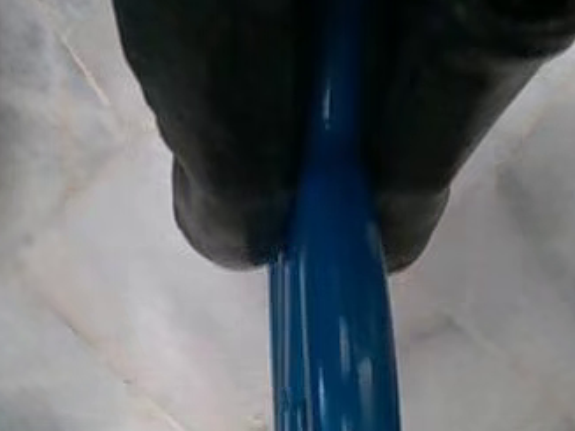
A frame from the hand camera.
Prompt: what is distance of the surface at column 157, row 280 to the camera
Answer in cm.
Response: 62.8cm

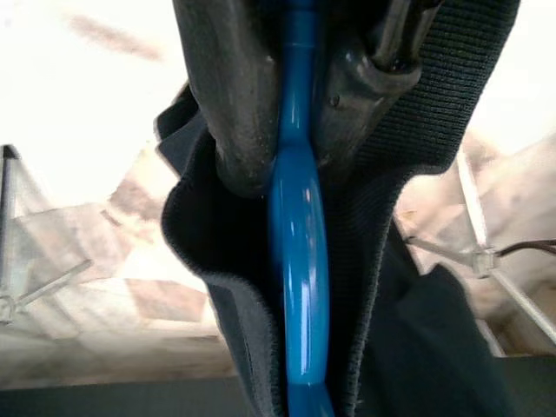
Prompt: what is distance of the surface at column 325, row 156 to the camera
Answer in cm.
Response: 7.3cm

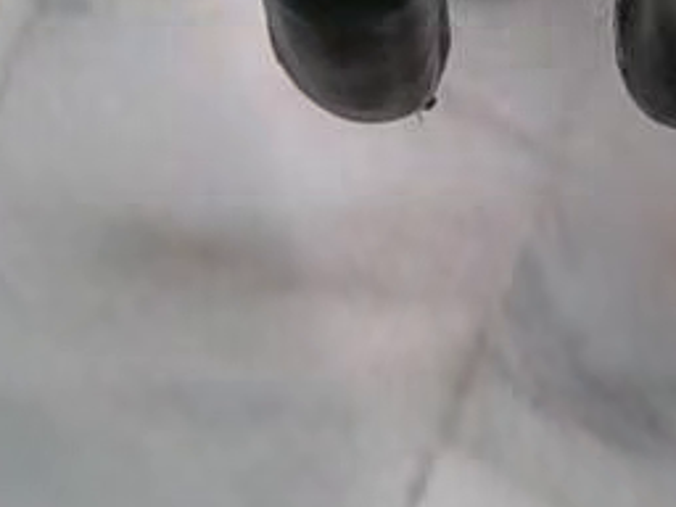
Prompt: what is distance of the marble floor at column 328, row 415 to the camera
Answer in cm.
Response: 63.9cm

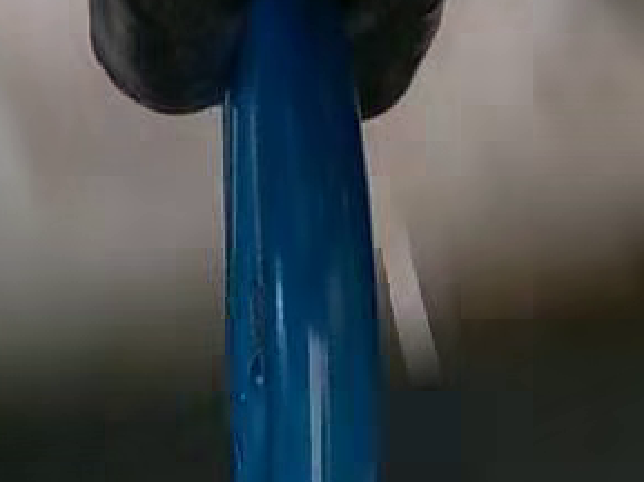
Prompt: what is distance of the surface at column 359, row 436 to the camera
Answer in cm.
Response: 6.9cm

